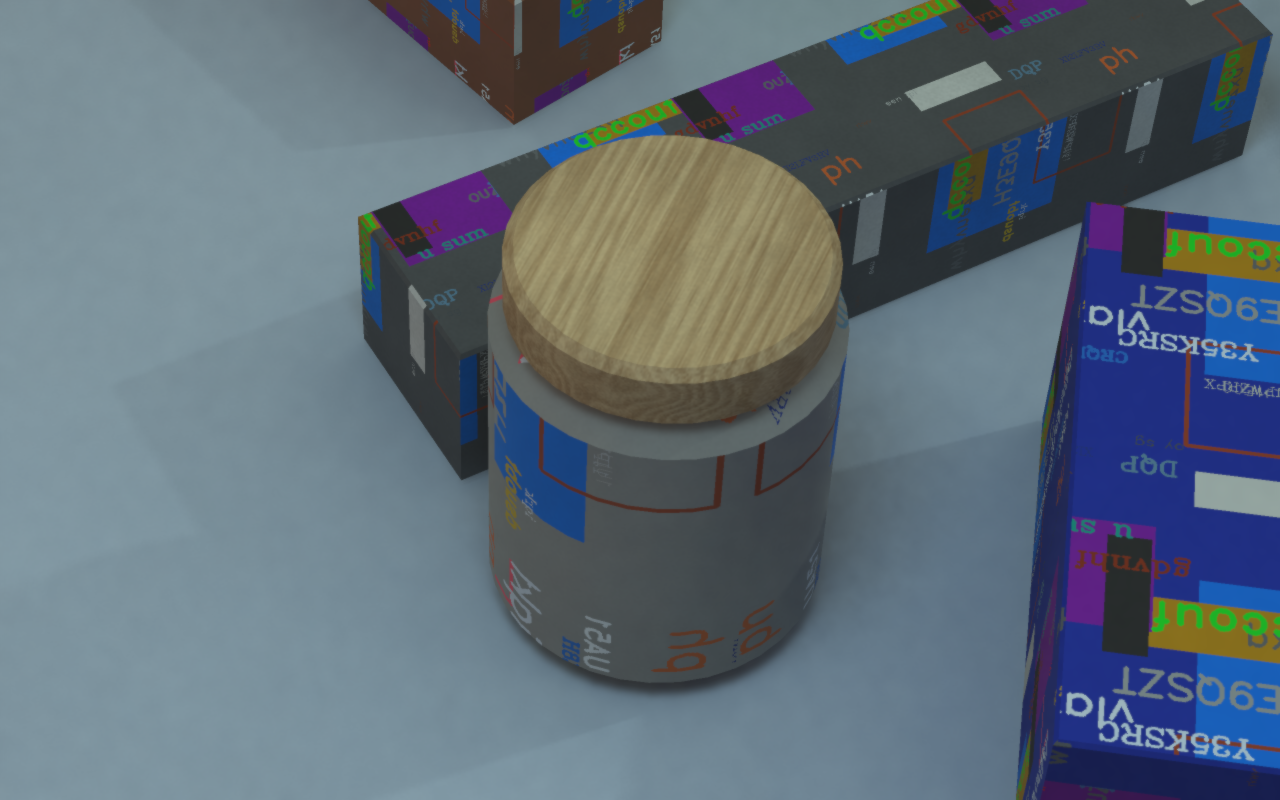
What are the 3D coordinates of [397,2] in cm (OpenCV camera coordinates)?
(-5.8, -9.5, 74.2)

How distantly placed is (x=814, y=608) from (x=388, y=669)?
0.088 metres

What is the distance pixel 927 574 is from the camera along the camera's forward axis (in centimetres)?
64.5

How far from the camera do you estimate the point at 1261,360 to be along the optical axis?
1.953ft

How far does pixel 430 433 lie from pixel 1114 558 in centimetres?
16.7

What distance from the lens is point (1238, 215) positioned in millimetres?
717

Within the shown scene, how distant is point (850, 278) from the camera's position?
26.75 inches

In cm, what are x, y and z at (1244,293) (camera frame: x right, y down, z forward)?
(11.8, -2.1, 60.7)

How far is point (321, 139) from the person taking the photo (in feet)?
2.371

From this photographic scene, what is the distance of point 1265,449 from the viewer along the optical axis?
0.581 m

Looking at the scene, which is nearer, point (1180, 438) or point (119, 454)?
point (1180, 438)

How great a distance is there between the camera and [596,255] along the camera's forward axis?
1.871 feet

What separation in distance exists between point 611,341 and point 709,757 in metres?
0.101

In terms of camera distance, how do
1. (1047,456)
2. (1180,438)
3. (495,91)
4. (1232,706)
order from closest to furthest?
(1232,706)
(1180,438)
(1047,456)
(495,91)

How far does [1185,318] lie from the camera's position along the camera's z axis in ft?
1.975

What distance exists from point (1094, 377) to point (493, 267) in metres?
0.130

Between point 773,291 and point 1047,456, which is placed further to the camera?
point 1047,456

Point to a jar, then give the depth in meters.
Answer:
(663,406), 0.558 meters
